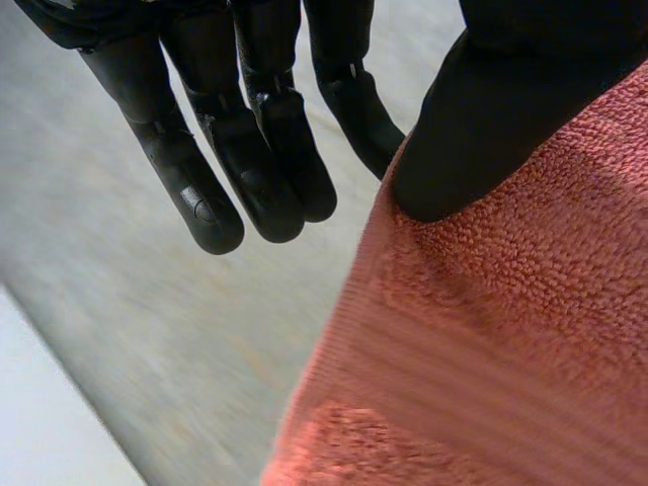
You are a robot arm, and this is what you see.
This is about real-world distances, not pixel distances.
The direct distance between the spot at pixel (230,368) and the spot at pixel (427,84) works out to 50.7 centimetres.
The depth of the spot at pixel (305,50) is 67.1 centimetres.
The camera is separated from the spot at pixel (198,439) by 54.4 centimetres.
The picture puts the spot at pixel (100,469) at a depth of 51.8 centimetres.
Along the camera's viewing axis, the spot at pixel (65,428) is 54.2 centimetres out.
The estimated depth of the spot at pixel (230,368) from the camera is 55.9 centimetres.
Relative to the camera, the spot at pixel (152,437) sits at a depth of 56.4 centimetres.
